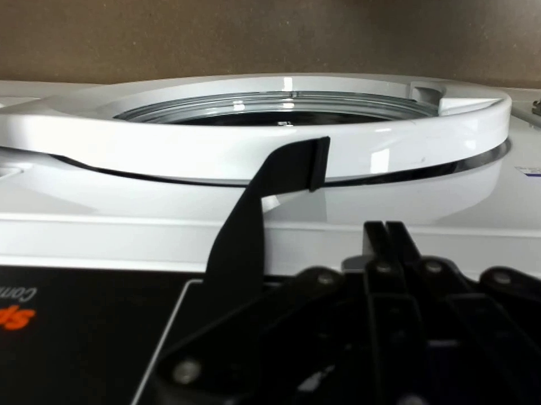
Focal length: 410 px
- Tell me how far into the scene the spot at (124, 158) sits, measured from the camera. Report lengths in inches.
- The spot at (124, 158) sits about 13.3 in away.
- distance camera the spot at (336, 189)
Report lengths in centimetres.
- That's 31.1 cm.
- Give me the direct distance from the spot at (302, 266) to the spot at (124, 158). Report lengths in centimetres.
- 19.3 cm or so.
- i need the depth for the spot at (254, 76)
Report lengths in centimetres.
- It's roughly 67.8 cm from the lens.
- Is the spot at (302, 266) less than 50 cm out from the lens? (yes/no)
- yes
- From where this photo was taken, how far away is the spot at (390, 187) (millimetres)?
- Maybe 313 mm.
